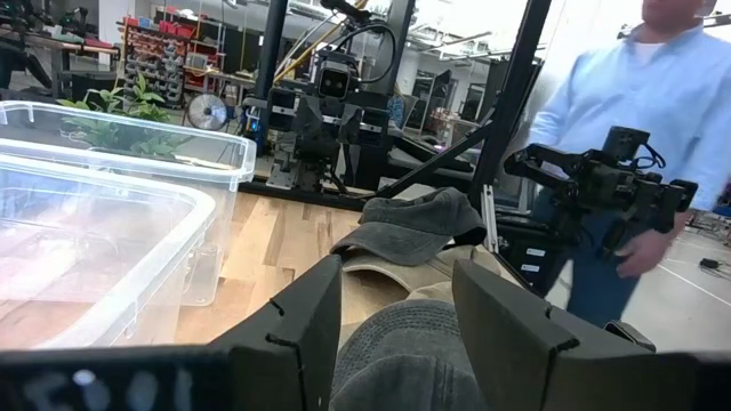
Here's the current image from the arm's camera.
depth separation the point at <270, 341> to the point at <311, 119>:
61.9 cm
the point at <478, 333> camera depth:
8.8 cm
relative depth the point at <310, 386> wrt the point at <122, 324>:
-6.8 cm
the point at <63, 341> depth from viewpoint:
12.0 cm
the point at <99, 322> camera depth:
13.1 cm
